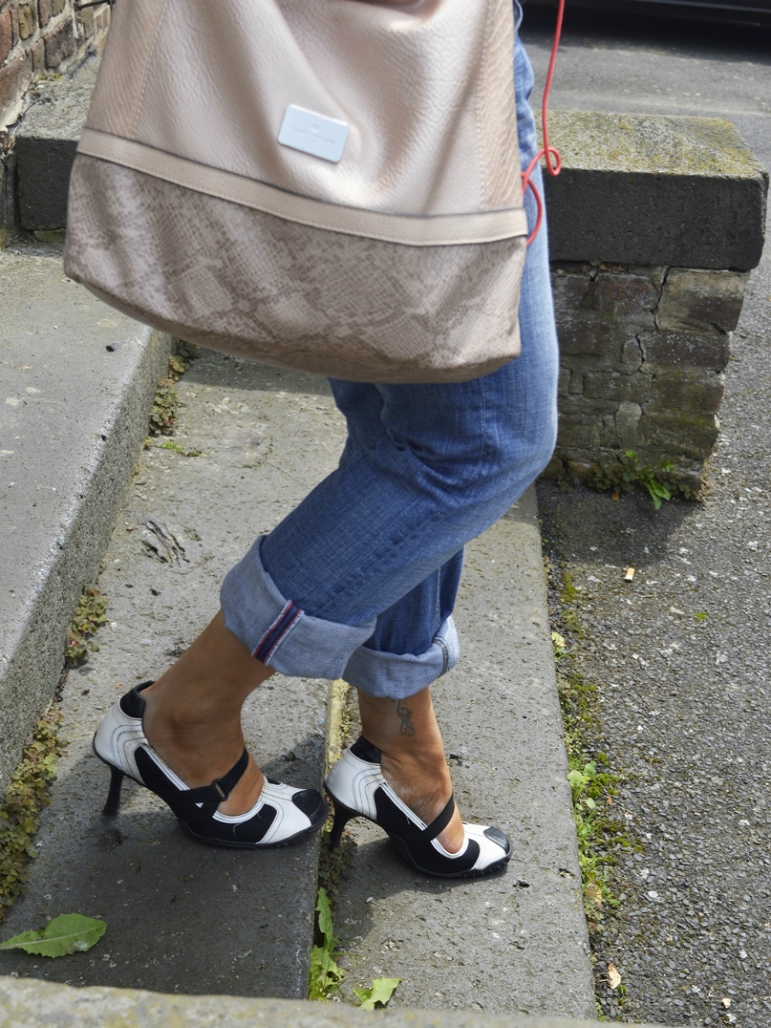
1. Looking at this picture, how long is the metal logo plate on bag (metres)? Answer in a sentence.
The real-world length of the metal logo plate on bag comes to approximately 0.05 m.
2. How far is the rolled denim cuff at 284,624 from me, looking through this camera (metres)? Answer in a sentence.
The rolled denim cuff at 284,624 is at a depth of 1.48 m.
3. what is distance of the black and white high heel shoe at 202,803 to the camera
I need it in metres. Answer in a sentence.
Along the camera's viewing axis, the black and white high heel shoe at 202,803 is 1.64 m out.
